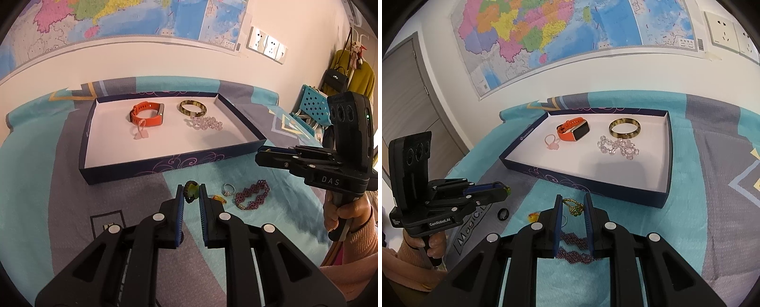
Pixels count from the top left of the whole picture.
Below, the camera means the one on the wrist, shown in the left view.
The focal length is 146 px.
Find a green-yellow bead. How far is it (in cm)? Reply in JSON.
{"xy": [191, 192], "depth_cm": 12.2}
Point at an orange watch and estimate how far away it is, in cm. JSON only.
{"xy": [146, 113], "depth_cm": 26.9}
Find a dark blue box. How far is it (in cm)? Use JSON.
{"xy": [165, 165], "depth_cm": 17.9}
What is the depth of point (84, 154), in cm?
14.8
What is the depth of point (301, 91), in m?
0.663
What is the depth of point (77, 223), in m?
0.110
